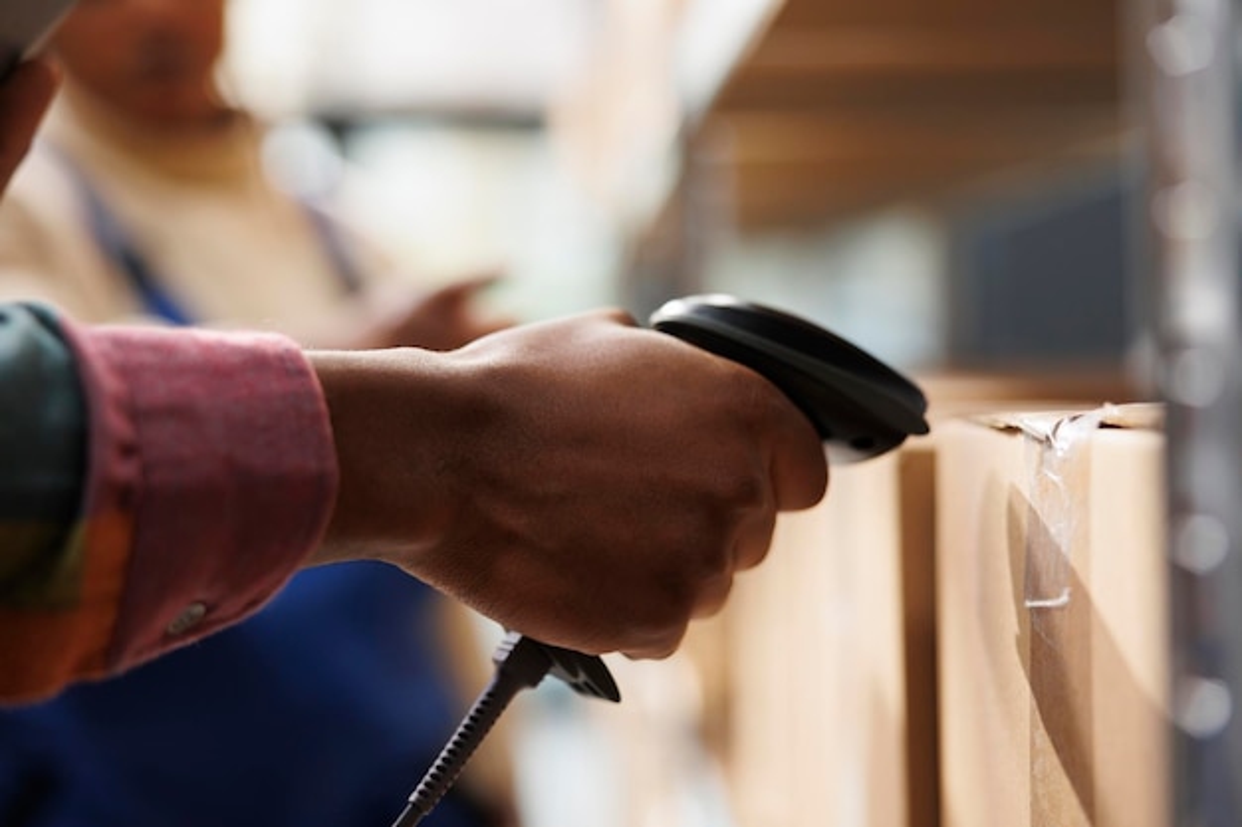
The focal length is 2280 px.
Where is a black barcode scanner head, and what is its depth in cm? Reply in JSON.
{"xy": [806, 371], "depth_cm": 68.2}
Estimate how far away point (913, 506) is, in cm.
76.5
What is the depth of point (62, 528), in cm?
58.2
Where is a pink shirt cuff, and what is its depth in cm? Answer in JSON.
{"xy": [201, 474], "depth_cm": 59.4}
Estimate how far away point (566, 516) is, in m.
0.650
